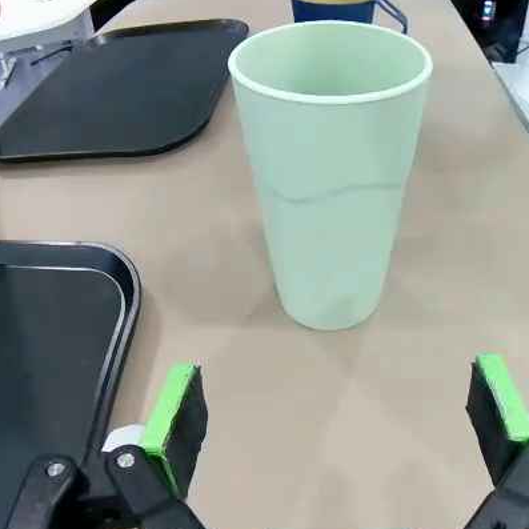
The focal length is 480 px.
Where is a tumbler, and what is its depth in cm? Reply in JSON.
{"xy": [328, 169], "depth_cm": 19.6}
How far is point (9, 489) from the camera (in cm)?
19.7
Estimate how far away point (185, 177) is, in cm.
39.4
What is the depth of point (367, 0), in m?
0.389
